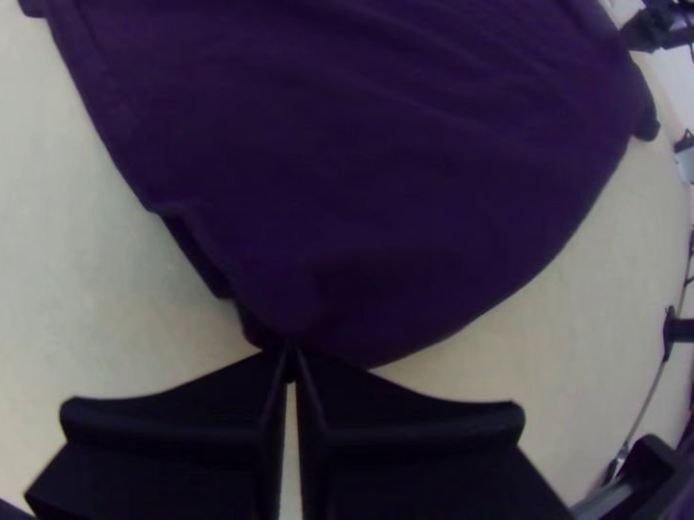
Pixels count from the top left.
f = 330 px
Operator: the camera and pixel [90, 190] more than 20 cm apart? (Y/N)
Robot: N.
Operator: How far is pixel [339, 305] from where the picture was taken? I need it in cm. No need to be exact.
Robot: 14 cm.
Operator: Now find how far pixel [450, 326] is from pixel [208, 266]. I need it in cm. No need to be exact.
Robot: 12 cm.
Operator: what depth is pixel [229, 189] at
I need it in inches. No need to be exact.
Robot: 6 in.
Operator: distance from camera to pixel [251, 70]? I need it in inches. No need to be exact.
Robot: 6 in.
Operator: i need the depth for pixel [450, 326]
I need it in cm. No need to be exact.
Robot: 16 cm.
